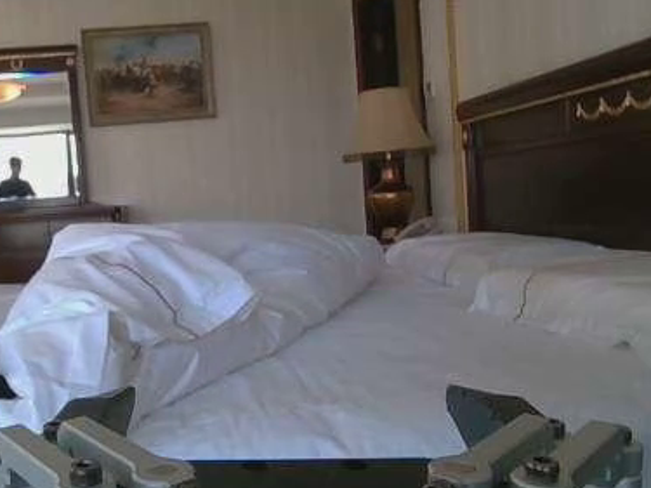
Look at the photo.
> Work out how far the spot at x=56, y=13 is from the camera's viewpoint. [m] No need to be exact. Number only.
4.13
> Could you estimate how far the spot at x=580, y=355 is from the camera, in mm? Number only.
1206
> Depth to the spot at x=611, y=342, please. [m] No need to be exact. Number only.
1.24
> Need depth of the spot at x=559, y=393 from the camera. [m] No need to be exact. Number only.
1.01
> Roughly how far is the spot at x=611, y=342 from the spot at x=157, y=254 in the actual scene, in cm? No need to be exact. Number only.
80
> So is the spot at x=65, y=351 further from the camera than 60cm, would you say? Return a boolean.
true
